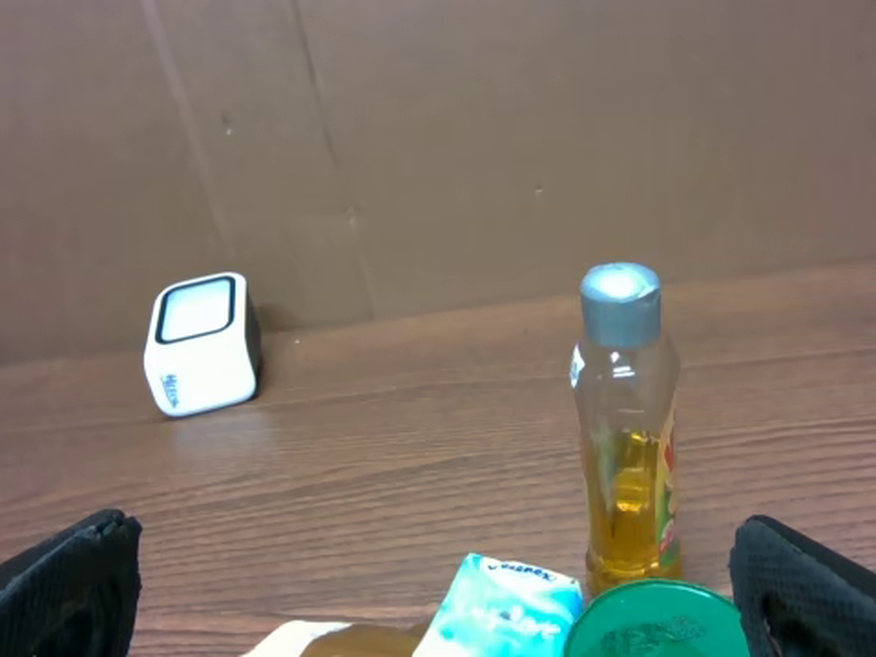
Is the green-lidded jar near (659, 617) further left than the gripper is? (Y/N)
N
Looking down the gripper's axis, how far ahead of the tips is the green-lidded jar near (659, 617) in metres?
0.063
In the gripper's own coordinates, how far up or down is the green-lidded jar near (659, 617) from its approach axis in metres?
down: 0.094
